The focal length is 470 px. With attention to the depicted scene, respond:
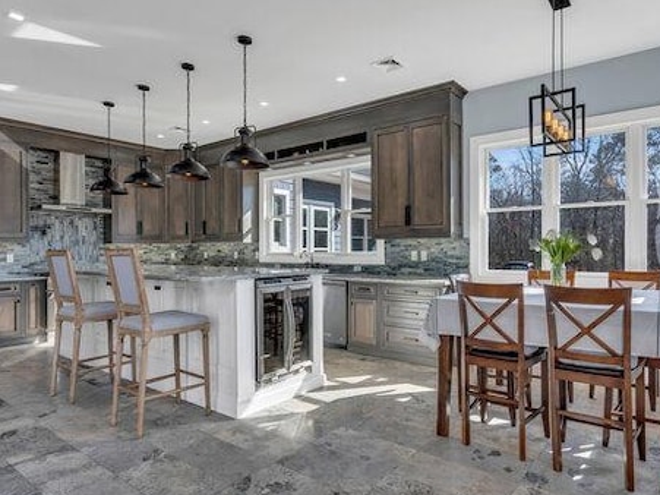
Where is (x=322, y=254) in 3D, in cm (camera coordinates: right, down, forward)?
(-9, 9, 657)

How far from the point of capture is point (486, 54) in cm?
408

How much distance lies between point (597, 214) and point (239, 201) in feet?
16.2

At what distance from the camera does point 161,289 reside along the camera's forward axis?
406 centimetres

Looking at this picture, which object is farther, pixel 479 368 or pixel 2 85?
pixel 2 85

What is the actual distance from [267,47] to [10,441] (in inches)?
133

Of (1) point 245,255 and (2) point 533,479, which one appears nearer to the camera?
(2) point 533,479

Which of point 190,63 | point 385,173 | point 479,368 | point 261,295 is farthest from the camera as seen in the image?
point 385,173

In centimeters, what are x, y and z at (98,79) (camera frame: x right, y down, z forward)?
(-226, -165, 480)

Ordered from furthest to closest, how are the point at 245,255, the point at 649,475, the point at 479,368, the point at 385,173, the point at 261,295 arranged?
the point at 245,255
the point at 385,173
the point at 261,295
the point at 479,368
the point at 649,475

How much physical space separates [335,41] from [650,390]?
3.43m

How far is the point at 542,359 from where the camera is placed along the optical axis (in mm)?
2714

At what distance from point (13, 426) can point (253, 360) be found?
63.4 inches

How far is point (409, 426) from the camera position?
3.11m

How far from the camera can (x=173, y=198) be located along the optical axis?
805cm

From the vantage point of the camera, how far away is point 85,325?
16.0 ft

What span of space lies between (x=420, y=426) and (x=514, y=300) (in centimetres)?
112

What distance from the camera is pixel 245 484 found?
7.99 ft

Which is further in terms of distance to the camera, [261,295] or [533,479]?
[261,295]

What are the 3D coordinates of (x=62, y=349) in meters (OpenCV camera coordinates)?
(-2.87, 1.10, 5.27)

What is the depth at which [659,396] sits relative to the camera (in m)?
3.60

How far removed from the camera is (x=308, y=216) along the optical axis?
7044 mm

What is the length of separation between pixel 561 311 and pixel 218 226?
5992 millimetres
